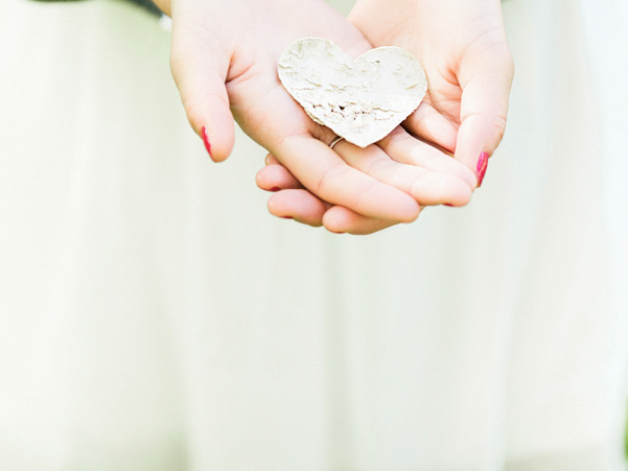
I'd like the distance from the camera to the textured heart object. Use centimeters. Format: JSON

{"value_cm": 60.9}

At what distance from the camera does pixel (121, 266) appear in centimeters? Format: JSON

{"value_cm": 70.4}

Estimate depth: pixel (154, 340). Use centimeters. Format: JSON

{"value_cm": 72.0}

